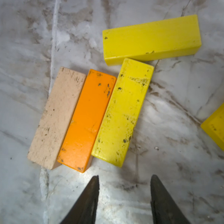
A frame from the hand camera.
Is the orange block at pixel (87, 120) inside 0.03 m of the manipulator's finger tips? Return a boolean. false
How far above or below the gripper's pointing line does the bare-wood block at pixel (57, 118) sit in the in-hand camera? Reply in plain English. About 0.027 m up.
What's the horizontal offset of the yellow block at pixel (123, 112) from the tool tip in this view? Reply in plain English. For the yellow block at pixel (123, 112): 0.003 m left.
